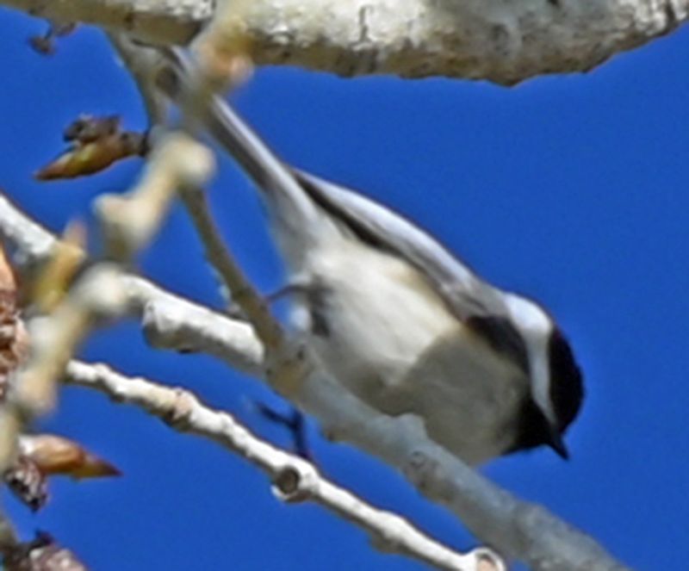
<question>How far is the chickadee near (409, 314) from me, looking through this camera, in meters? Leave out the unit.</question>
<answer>0.637</answer>
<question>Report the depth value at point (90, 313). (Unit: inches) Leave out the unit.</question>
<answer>12.5</answer>
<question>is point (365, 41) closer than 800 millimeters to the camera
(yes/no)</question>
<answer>Yes.</answer>
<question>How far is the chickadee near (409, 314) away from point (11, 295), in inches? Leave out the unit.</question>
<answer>11.3</answer>
